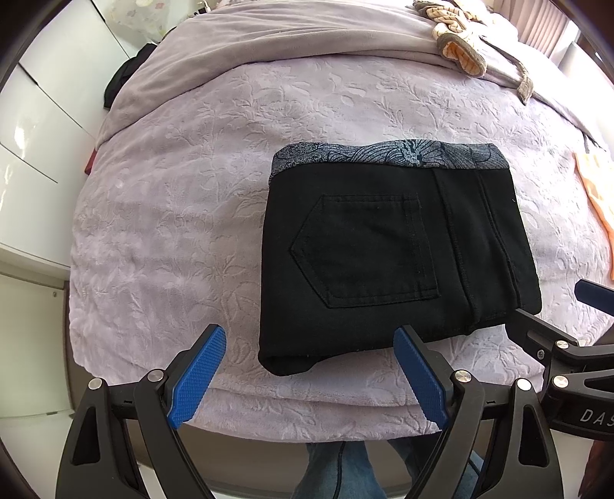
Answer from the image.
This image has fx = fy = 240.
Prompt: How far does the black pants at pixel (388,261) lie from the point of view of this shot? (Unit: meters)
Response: It's roughly 0.180 m from the lens.

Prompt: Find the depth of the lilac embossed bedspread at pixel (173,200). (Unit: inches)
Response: It's roughly 10.8 in from the lens.

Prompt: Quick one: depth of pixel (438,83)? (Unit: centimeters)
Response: Looks like 28.2 cm.

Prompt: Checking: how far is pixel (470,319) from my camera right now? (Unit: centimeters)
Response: Around 14.9 cm.

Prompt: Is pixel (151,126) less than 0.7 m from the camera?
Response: Yes.

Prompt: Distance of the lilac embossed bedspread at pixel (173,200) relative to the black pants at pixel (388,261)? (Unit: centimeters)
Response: Roughly 27.5 cm in a straight line.

